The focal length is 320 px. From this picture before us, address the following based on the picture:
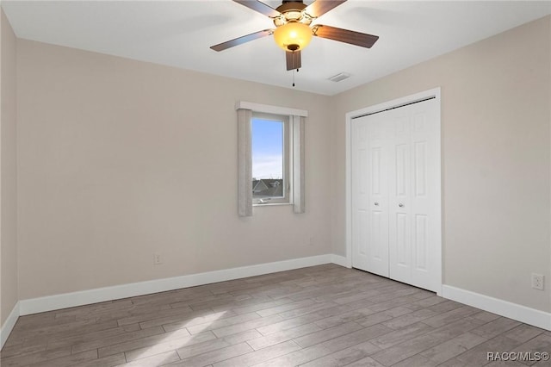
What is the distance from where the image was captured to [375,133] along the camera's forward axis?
14.1 ft

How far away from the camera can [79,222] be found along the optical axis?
327 centimetres

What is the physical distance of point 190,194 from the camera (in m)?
3.88

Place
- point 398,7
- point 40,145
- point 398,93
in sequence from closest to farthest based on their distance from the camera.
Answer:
point 398,7 < point 40,145 < point 398,93

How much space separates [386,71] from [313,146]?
4.81 feet

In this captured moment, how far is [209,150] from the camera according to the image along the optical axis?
4.02 m

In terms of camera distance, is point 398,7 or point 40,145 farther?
point 40,145

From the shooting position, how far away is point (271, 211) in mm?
4508

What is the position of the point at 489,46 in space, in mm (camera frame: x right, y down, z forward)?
(2030, -1295, 3068)

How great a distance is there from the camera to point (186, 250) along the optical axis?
3.85 m

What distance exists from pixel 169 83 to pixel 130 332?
8.62ft

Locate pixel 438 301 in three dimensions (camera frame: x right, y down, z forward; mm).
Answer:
(1664, 1207, 3299)

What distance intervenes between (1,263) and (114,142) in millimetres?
1490

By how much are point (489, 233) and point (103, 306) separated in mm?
3813

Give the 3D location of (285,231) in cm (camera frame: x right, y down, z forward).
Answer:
(14, 68, 460)

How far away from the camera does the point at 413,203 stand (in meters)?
3.80

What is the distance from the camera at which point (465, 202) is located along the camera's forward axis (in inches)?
128

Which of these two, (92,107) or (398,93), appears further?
(398,93)

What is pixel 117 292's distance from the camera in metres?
3.43

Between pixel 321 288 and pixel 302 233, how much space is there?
43.6 inches

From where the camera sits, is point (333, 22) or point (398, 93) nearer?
point (333, 22)

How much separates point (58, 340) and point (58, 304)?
0.77 m

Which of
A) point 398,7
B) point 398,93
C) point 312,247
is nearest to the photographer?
point 398,7
